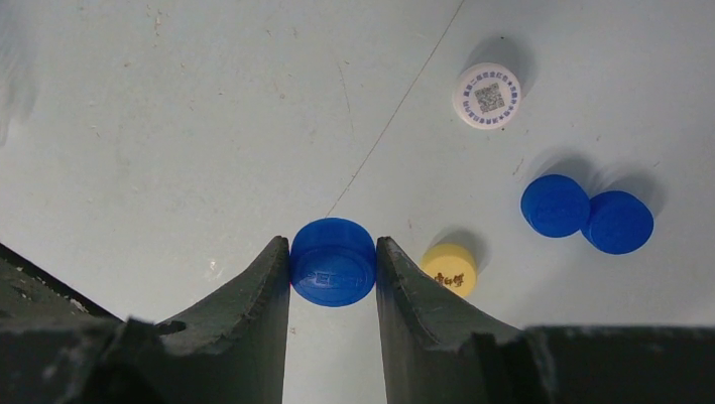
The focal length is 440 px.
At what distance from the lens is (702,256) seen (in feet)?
0.750

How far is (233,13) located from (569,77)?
0.163m

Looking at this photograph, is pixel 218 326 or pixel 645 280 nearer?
pixel 218 326

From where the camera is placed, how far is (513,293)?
0.812 ft

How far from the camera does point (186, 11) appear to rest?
21.1 centimetres

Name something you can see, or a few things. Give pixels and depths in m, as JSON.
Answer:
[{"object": "blue cap", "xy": [333, 264], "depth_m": 0.135}, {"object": "yellow cap", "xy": [449, 267], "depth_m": 0.233}, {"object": "white cap", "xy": [486, 95], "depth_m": 0.199}]

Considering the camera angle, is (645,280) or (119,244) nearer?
(645,280)

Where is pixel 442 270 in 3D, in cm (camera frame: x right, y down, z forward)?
(4.5, 3.6, 23.4)

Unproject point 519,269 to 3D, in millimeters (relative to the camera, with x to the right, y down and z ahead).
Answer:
(88, 37, 242)

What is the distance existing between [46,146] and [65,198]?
33mm

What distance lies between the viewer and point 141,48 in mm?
220

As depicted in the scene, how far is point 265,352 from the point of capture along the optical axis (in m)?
0.081

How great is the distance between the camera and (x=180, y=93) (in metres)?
0.227

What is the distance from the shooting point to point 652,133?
209mm

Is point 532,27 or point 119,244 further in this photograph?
point 119,244

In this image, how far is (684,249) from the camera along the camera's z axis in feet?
0.749

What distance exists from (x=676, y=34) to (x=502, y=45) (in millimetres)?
73

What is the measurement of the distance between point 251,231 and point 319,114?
0.081 meters
